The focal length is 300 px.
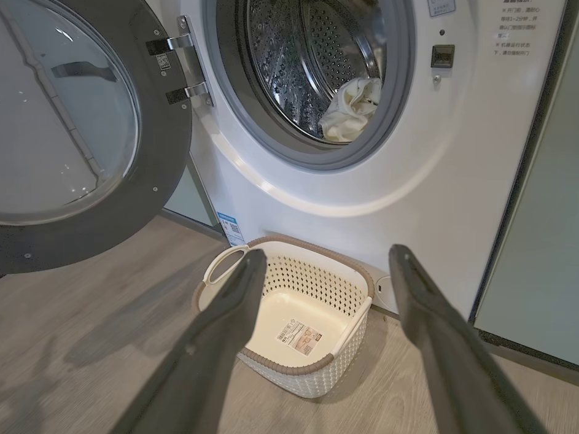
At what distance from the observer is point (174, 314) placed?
0.722m

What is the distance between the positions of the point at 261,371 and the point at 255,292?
0.444m

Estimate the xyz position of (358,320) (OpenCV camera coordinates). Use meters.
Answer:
(0.097, 0.149, 0.420)

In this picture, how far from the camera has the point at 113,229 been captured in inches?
20.69

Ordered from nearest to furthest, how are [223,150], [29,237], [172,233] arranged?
[29,237] → [223,150] → [172,233]

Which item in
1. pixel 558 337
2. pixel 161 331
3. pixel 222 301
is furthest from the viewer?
pixel 161 331

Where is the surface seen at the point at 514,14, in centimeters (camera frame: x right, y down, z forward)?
(18.4, -16.8, 21.9)

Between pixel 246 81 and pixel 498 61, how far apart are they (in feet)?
1.269

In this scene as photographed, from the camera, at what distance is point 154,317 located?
0.731 meters

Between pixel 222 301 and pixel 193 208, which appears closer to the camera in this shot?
pixel 222 301

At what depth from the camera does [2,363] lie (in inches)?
28.29

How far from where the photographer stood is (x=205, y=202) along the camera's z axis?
0.785 metres

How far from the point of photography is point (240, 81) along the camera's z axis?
51.0cm

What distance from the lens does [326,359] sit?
384 millimetres

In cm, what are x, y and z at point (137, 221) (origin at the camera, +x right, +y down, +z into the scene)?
(-25.7, 0.9, 54.4)

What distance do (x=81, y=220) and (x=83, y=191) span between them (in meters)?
0.046

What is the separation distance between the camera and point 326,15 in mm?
655

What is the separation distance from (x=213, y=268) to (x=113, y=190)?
20.4 cm

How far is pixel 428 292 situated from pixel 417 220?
0.354 meters

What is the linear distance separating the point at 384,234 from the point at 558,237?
221mm

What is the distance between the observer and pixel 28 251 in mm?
464

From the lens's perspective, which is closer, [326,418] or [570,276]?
[570,276]

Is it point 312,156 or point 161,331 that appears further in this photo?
point 161,331
